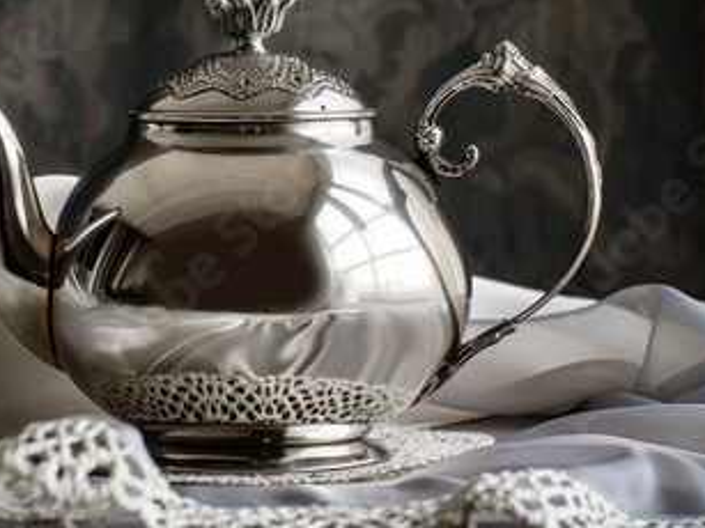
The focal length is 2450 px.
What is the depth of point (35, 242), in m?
0.911
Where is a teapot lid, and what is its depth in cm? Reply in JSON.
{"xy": [251, 74], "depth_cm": 90.6}
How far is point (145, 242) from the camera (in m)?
0.881
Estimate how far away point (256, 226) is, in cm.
87.1
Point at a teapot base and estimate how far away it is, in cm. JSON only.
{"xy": [262, 448], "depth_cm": 89.0}
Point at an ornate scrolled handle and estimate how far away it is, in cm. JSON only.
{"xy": [430, 143], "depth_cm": 93.8}
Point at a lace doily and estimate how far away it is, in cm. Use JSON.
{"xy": [386, 435], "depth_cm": 98.6}
